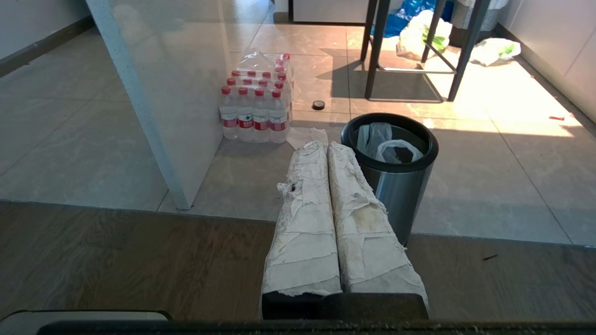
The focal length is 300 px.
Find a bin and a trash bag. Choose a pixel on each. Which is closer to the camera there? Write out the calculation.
Bin: pixel (396, 180), depth ≈ 60.6 cm
Trash bag: pixel (495, 49), depth ≈ 171.8 cm
Depths: 60.6 < 171.8
Closer to the camera: bin
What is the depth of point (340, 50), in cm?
187.9
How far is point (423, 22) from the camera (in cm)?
187.0
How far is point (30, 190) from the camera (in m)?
1.01
